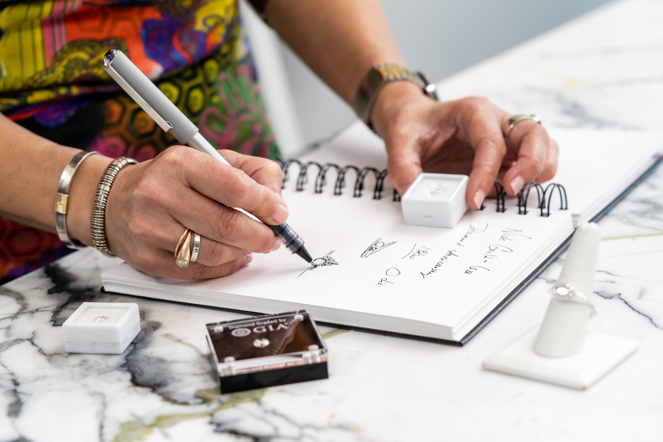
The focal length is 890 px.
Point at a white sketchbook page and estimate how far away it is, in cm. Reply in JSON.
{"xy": [385, 224], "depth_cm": 51.3}
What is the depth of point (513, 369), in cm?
38.8
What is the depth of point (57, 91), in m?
0.58
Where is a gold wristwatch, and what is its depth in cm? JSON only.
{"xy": [380, 82], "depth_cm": 65.5}
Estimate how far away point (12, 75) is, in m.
0.56
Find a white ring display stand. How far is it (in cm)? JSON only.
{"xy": [567, 330], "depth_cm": 38.5}
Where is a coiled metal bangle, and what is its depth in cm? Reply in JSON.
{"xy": [101, 204], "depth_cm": 47.7}
